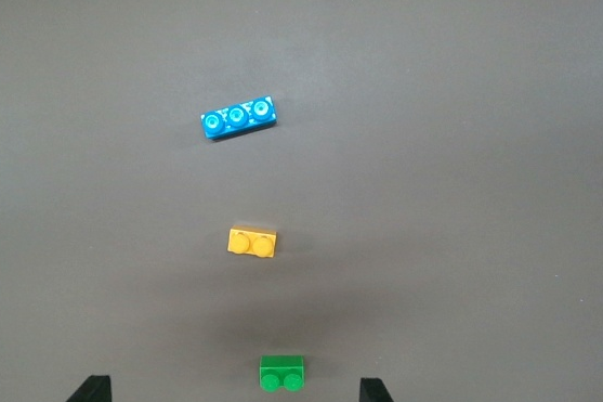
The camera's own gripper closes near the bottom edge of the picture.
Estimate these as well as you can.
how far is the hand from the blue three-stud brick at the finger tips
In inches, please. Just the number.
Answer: 16.7
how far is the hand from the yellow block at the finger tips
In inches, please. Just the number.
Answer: 15.8
